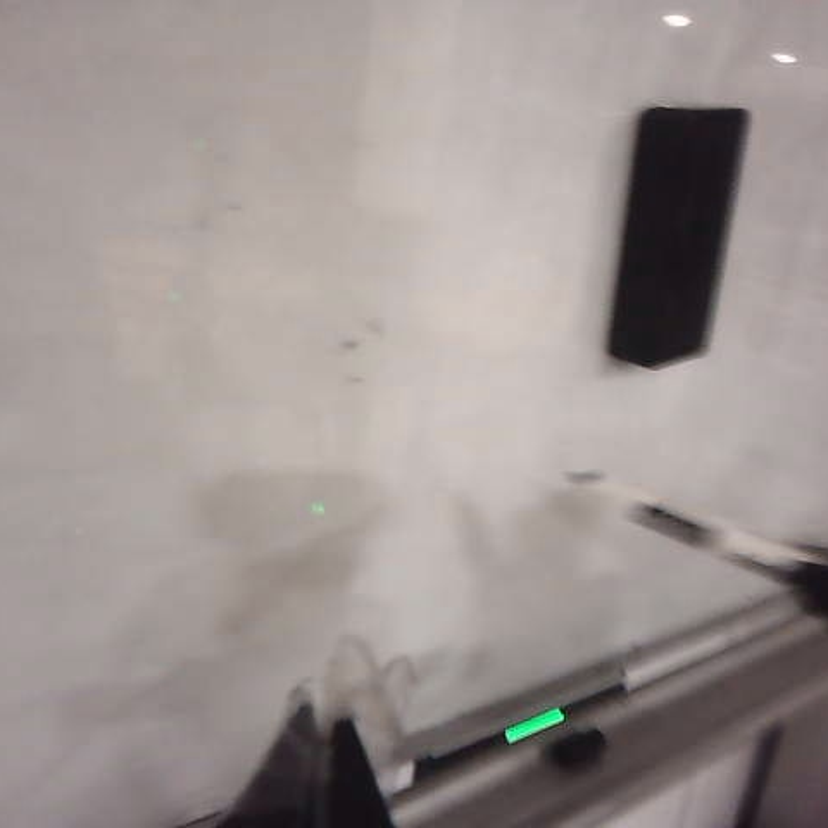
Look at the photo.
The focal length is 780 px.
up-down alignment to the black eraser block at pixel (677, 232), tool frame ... up: 8.5 cm
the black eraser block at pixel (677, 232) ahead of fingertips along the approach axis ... 22.2 cm
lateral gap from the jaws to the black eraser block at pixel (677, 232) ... right: 14.5 cm
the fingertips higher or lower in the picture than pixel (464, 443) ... lower
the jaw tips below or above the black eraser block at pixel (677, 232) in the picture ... below
